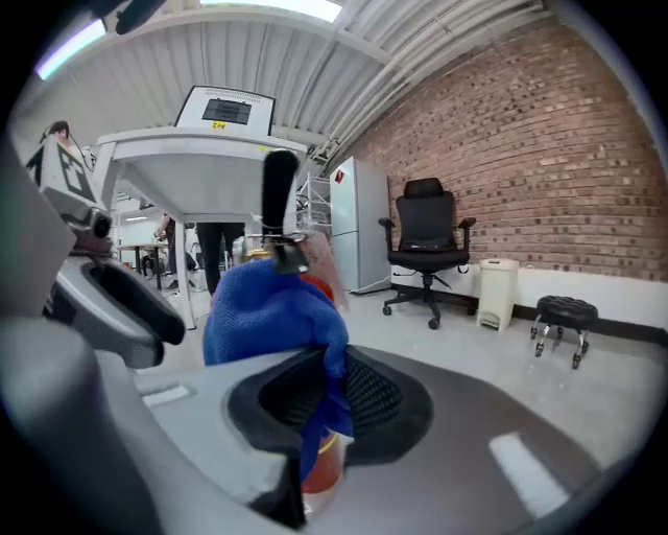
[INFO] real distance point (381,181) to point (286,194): 7 feet
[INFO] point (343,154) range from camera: 9 feet
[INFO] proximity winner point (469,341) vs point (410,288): point (469,341)
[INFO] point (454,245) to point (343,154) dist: 9 feet
